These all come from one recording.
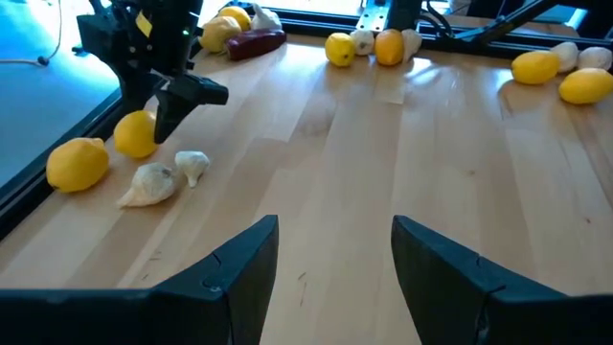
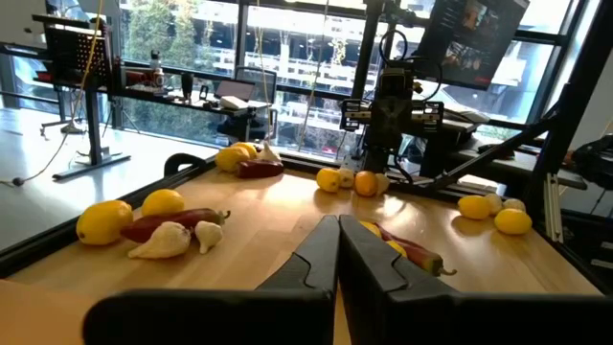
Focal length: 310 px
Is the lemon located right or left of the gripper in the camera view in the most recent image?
Left.
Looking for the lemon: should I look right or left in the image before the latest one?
Left.
